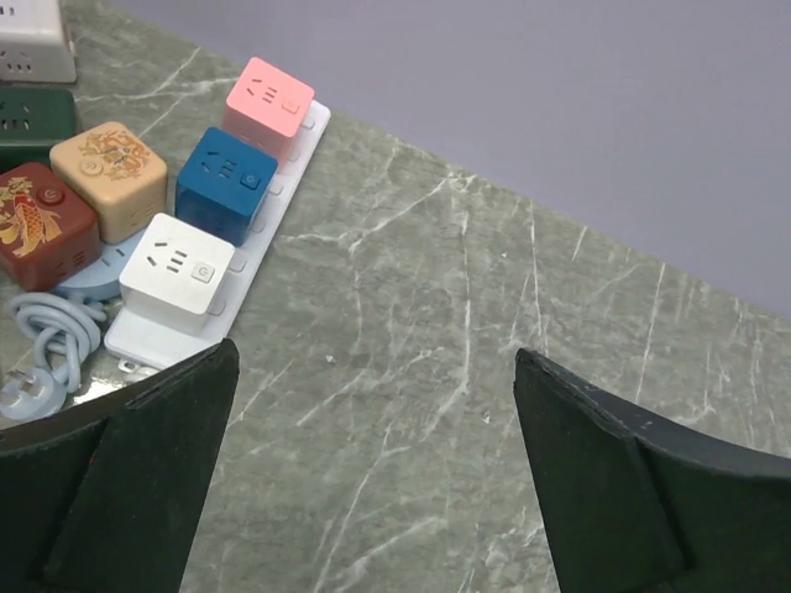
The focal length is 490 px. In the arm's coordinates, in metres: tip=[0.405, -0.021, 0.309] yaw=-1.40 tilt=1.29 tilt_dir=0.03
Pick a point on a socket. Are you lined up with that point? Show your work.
Socket: at (174, 272)
Going straight down, the gripper lands at: (236, 437)
Offset right in the image: about -0.066 m
Offset up in the image: about 0.097 m
Image right, in the arm's axes = (cos(yaw), sin(yaw)) = (cos(-1.40), sin(-1.40)) = (0.170, -0.985)
Image up, in the arm's axes = (-sin(yaw), cos(yaw)) = (0.985, 0.170)
Move = offset right * image right + offset up * image up = -0.066 * (0.170, -0.985) + 0.097 * (0.985, 0.170) = (0.084, 0.082) m
Target = tip + move = (0.405, -0.021) + (0.084, 0.082) = (0.489, 0.061) m
Distance to move = sqrt(0.084^2 + 0.082^2) = 0.117 m
Lined up (within 0.02 m)? 0.117 >= 0.02, so no
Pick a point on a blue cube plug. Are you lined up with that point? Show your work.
Blue cube plug: at (224, 179)
Going straight down, the gripper lands at: (236, 437)
Offset right in the image: about -0.045 m
Offset up in the image: about 0.176 m
Image right, in the arm's axes = (cos(yaw), sin(yaw)) = (cos(-1.40), sin(-1.40)) = (0.170, -0.985)
Image up, in the arm's axes = (-sin(yaw), cos(yaw)) = (0.985, 0.170)
Move = offset right * image right + offset up * image up = -0.045 * (0.170, -0.985) + 0.176 * (0.985, 0.170) = (0.166, 0.074) m
Target = tip + move = (0.405, -0.021) + (0.166, 0.074) = (0.571, 0.053) m
Distance to move = sqrt(0.166^2 + 0.074^2) = 0.182 m
Lined up (within 0.02 m)? 0.182 >= 0.02, so no
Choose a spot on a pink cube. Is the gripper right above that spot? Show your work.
Pink cube: at (267, 104)
Going straight down, the gripper lands at: (236, 437)
Offset right in the image: about -0.021 m, after correcting for the viewing angle (in raw pixels, the point is right of the landing spot)
Offset up in the image: about 0.254 m
Image right, in the arm's axes = (cos(yaw), sin(yaw)) = (cos(-1.40), sin(-1.40)) = (0.170, -0.985)
Image up, in the arm's axes = (-sin(yaw), cos(yaw)) = (0.985, 0.170)
Move = offset right * image right + offset up * image up = -0.021 * (0.170, -0.985) + 0.254 * (0.985, 0.170) = (0.247, 0.064) m
Target = tip + move = (0.405, -0.021) + (0.247, 0.064) = (0.652, 0.043) m
Distance to move = sqrt(0.247^2 + 0.064^2) = 0.255 m
Lined up (within 0.02 m)? 0.255 >= 0.02, so no
